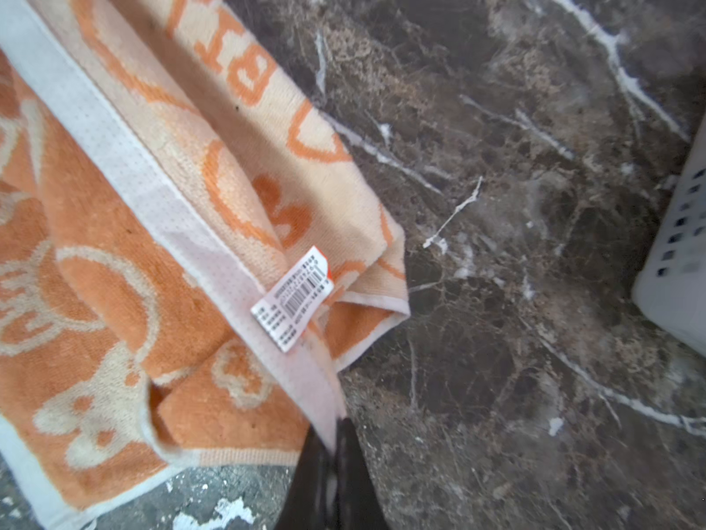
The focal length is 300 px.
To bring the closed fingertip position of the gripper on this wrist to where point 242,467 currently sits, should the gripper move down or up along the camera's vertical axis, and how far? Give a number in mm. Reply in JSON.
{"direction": "down", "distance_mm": 47}

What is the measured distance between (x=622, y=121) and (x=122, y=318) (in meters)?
0.305

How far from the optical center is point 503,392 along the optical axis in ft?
0.599

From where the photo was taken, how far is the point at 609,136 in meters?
0.208

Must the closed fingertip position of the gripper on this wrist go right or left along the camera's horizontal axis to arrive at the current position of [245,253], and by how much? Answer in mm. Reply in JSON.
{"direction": "left", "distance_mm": 25}

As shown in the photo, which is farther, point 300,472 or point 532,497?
point 532,497

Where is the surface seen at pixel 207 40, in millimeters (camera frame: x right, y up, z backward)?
(-60, 86, -117)

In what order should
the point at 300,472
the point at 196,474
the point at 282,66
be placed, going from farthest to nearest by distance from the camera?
the point at 282,66 > the point at 196,474 > the point at 300,472

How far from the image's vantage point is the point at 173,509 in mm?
141

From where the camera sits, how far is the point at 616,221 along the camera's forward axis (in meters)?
0.205

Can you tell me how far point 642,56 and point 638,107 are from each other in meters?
0.034

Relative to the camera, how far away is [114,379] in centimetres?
13.4

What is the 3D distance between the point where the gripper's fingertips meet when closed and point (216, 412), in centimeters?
4.2

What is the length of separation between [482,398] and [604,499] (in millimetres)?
99

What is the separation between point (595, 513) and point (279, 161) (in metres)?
0.264

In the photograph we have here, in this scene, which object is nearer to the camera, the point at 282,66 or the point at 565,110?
the point at 282,66

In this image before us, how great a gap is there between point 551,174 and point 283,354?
19.9 centimetres

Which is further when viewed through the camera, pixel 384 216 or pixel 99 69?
pixel 384 216

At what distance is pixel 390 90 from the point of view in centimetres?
17.8

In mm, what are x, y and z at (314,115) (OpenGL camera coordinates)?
(-18, 63, -134)

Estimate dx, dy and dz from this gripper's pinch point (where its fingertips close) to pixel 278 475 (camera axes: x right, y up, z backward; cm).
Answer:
(-3.1, -5.2, -5.9)

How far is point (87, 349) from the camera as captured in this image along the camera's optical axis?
0.428ft

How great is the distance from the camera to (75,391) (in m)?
0.127

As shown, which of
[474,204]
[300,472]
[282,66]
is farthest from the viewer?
[474,204]

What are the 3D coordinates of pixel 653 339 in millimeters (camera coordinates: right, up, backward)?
(192, -45, -206)

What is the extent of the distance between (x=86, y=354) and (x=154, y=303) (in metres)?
0.060

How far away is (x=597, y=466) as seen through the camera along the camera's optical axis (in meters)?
0.193
